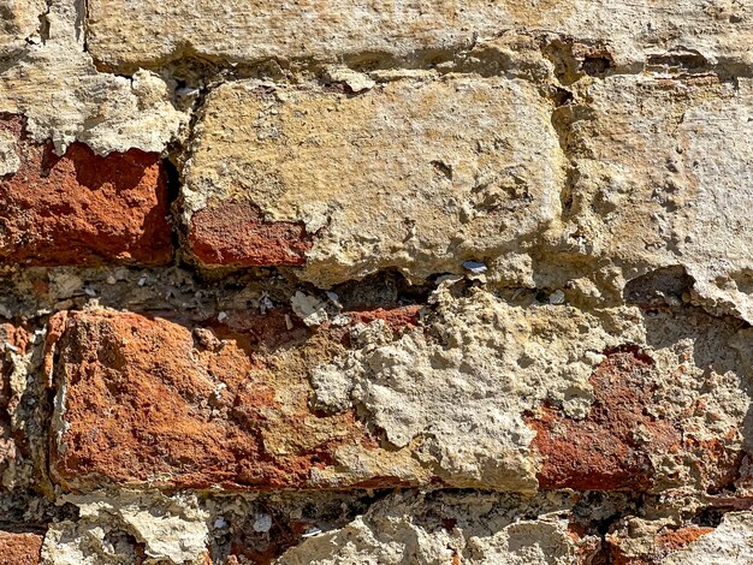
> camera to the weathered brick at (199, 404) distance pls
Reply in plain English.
The distance from the camera to the weathered brick at (199, 404) comes out to 0.465 meters.
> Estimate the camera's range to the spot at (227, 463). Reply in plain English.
The spot at (227, 463) is at a depth of 0.464 meters.
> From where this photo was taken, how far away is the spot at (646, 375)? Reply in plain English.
The depth of the spot at (646, 375) is 0.471 meters.
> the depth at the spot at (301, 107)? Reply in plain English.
The spot at (301, 107) appears at a camera distance of 0.474 meters.
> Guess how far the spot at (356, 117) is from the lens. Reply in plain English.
The spot at (356, 117) appears at a camera distance of 0.473 meters.
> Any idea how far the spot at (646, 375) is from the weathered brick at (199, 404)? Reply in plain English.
Straight-line distance, the spot at (646, 375) to the weathered brick at (199, 404): 0.152 meters.
